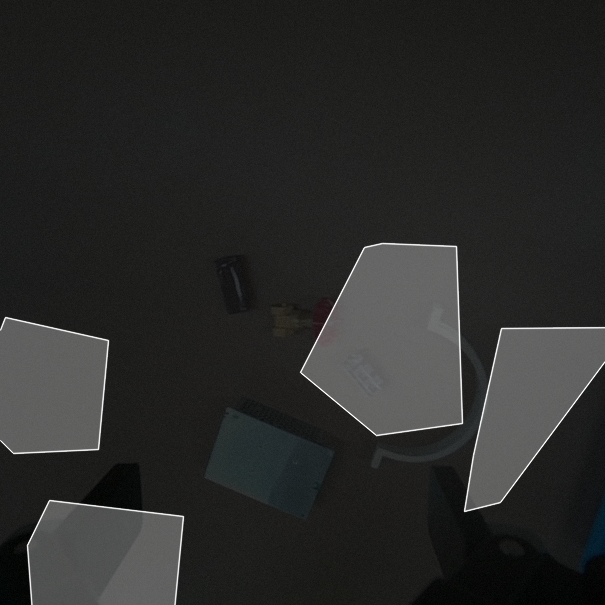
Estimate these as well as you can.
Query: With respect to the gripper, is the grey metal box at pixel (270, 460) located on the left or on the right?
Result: left
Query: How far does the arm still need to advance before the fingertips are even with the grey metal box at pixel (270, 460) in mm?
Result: 378
